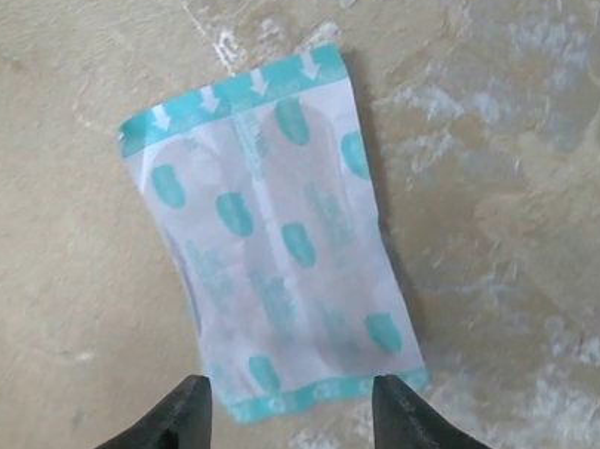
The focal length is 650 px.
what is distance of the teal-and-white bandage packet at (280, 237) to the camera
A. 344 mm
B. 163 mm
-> B. 163 mm
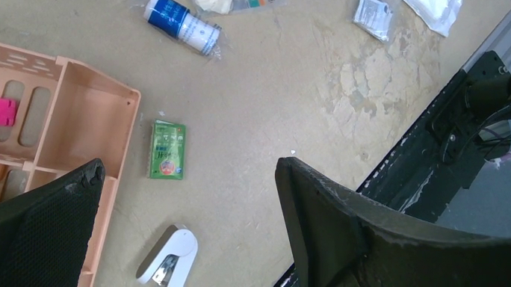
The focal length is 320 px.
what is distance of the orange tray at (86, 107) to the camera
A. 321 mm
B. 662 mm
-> A. 321 mm
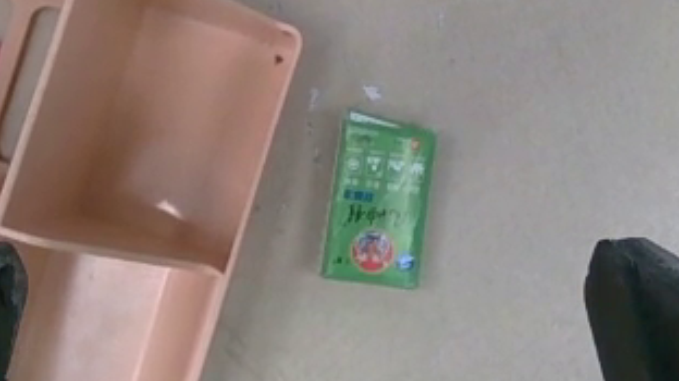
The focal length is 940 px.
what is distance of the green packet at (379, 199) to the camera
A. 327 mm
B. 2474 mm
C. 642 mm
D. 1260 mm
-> A. 327 mm
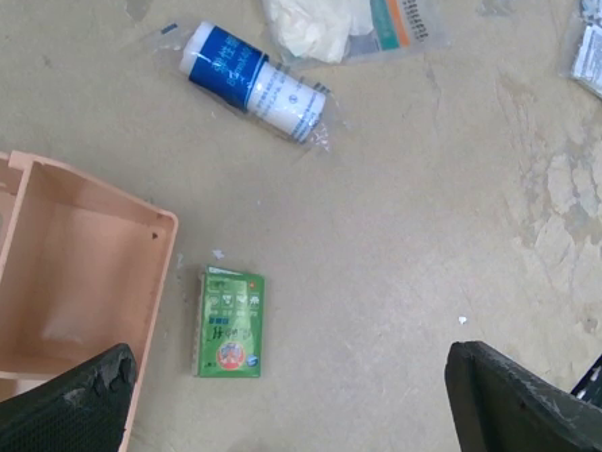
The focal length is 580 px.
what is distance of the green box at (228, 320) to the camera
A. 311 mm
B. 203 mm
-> A. 311 mm
